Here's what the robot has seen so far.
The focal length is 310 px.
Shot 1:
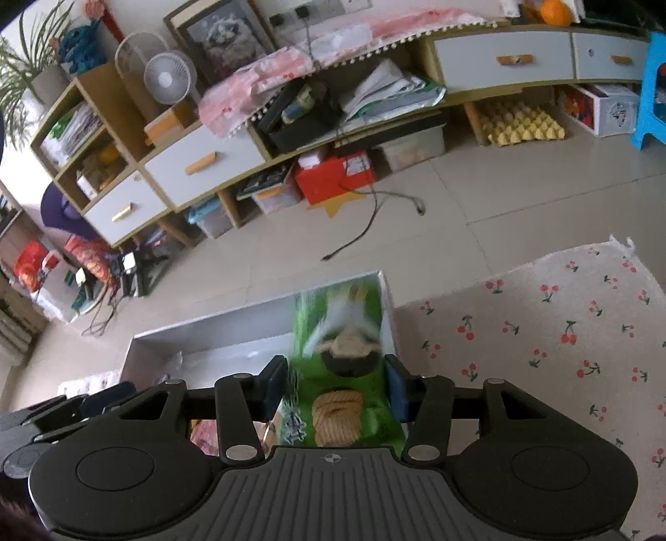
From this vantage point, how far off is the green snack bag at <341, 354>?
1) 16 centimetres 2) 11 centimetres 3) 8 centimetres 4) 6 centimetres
2
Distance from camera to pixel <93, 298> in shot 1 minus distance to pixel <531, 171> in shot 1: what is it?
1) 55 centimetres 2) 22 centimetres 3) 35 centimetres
1
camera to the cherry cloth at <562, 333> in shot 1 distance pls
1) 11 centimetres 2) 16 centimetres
2
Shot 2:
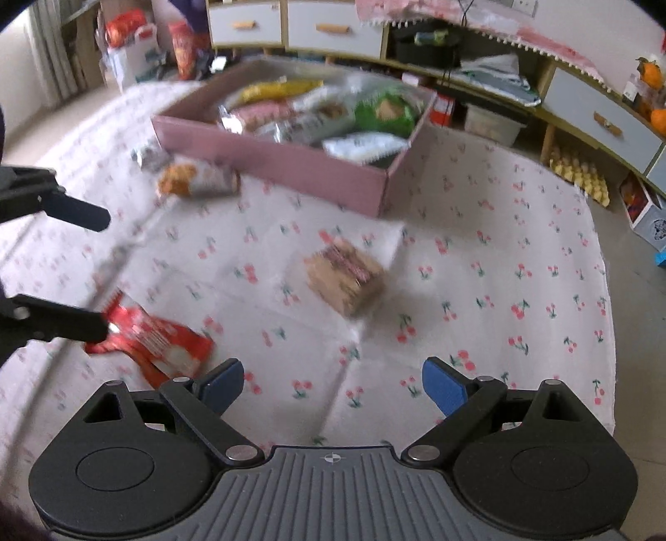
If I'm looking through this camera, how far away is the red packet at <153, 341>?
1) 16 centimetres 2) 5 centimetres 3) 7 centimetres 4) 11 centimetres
1
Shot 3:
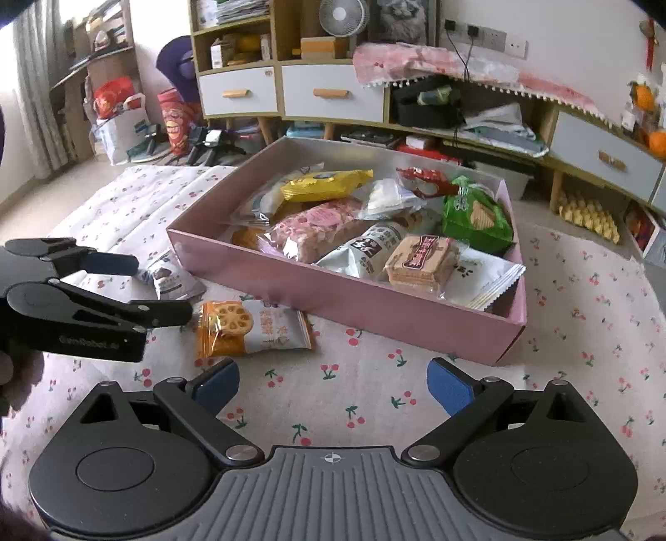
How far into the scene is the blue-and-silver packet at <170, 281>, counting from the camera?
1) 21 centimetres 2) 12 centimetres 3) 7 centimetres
1
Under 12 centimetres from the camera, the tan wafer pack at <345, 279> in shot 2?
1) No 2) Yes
1
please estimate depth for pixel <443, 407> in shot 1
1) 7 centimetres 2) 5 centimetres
1
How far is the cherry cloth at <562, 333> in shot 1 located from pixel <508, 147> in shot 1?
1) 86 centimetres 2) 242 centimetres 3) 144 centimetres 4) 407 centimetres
1
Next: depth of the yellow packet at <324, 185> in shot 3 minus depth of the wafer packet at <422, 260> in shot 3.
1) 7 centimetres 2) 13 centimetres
1
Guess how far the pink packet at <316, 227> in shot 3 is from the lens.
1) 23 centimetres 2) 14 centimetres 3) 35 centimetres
1
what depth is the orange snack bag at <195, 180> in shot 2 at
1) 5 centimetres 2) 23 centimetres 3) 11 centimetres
2
